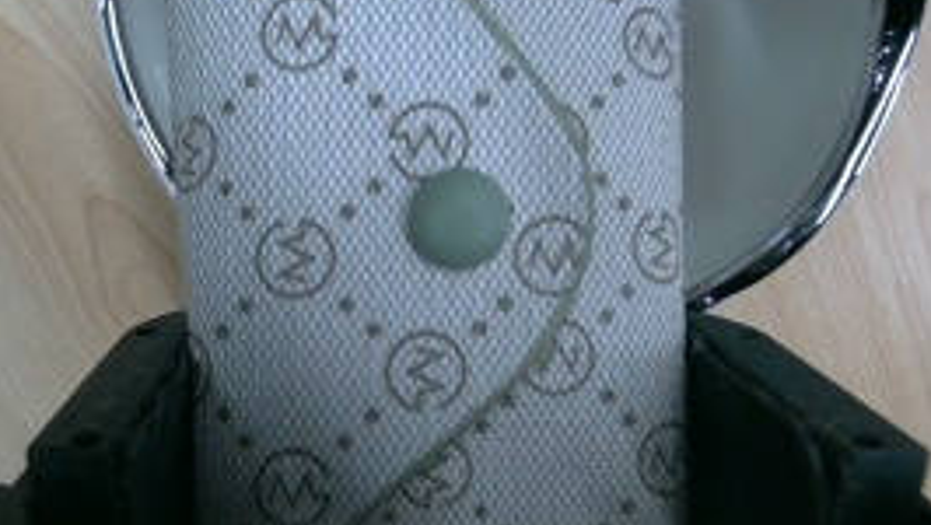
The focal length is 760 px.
Tell me the distance from the camera to the single snap button at x=428, y=243.
Answer: 3in
Is the single snap button at x=428, y=243 more than 1in in width?
Answer: no
